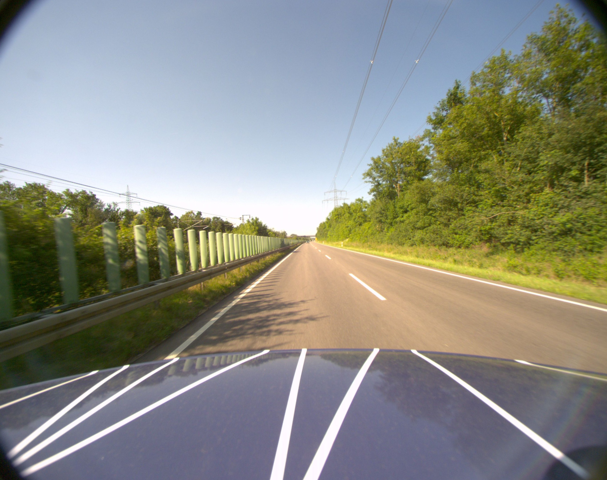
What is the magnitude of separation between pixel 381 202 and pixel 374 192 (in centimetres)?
392

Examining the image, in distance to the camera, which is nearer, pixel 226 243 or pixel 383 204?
pixel 226 243

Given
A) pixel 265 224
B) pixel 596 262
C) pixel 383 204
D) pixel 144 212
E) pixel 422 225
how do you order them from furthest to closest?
pixel 144 212, pixel 265 224, pixel 383 204, pixel 422 225, pixel 596 262

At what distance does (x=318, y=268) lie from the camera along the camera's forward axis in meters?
12.7

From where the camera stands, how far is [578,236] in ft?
25.5

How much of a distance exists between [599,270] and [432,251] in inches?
340

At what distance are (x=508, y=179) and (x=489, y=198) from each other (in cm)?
231

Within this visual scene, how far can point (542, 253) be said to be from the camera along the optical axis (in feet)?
28.2

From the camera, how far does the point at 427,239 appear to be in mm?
18042

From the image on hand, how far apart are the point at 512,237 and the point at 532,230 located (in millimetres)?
691

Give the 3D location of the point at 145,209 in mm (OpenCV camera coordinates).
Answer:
(-38241, -7976, 51261)

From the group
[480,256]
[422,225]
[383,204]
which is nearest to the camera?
[480,256]

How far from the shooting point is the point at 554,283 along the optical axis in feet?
23.2

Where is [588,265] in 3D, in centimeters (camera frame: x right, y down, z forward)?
(911, 73, 685)

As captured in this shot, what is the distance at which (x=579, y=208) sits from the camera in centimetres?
798

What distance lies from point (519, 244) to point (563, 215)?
5.54ft

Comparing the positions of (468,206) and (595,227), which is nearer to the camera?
(595,227)

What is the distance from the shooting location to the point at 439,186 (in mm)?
14332

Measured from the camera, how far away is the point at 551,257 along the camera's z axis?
27.4 ft

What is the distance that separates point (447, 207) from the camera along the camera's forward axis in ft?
48.8

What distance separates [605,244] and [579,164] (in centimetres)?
315

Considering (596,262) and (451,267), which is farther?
(451,267)

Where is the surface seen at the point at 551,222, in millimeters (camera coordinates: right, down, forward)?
(10030, -826, 8656)
